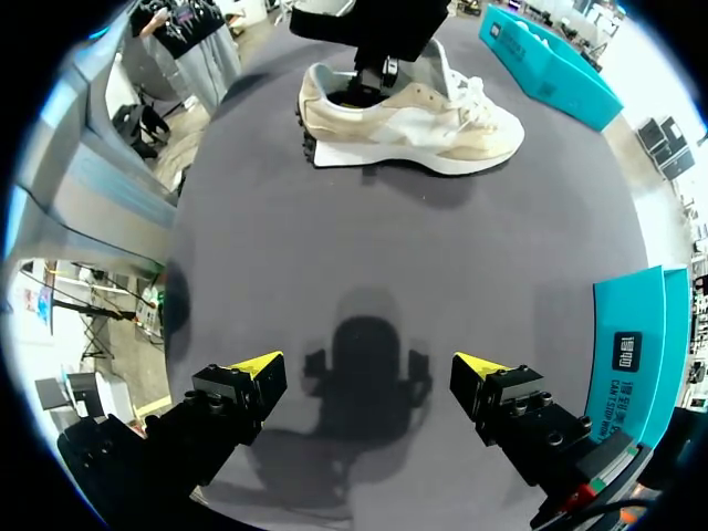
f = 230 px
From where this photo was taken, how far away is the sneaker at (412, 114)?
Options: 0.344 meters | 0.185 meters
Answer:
0.185 meters
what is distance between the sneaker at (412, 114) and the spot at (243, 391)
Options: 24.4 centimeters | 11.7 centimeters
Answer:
24.4 centimeters
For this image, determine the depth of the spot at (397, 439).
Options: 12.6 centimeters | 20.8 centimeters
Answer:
20.8 centimeters
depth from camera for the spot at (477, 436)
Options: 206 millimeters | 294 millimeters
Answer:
206 millimeters
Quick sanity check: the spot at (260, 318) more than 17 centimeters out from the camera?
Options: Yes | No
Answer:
Yes
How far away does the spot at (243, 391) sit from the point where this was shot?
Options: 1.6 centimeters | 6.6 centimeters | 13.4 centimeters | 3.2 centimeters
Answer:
6.6 centimeters
